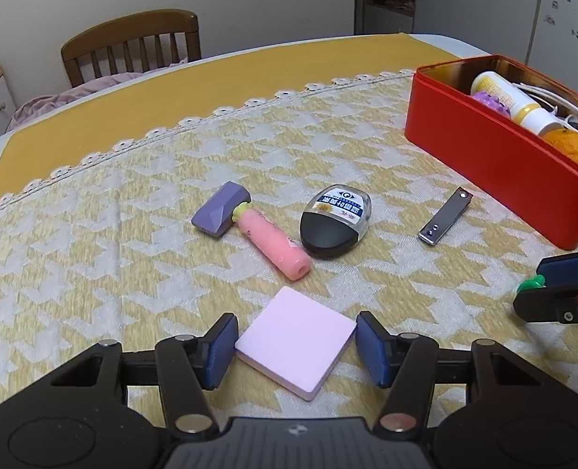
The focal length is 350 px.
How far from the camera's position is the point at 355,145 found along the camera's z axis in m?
0.283

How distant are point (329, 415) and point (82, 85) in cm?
98.0

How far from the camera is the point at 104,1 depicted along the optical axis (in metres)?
0.761

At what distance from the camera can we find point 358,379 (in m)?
0.148

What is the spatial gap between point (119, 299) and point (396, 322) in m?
0.156

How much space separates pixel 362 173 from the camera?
0.840 feet

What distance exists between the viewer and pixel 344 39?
19.75 inches

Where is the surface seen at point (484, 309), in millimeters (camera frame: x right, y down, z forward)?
(109, 42, 170)

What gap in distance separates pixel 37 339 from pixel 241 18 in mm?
1171

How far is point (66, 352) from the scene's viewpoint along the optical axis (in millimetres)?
160

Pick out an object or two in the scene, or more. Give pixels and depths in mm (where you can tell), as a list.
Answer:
- pink tube (274, 244): 192 mm
- clipper (444, 223): 209 mm
- purple block (221, 216): 212 mm
- wooden chair (130, 30): 808 mm
- black-and-clear case (337, 227)

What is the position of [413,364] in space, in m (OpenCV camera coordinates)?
(0.033, 0.035, 0.084)

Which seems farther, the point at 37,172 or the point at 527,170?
the point at 37,172

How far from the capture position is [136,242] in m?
0.216

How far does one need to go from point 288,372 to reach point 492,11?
239.9cm

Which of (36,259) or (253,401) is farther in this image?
(36,259)

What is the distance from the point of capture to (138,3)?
2.698 feet
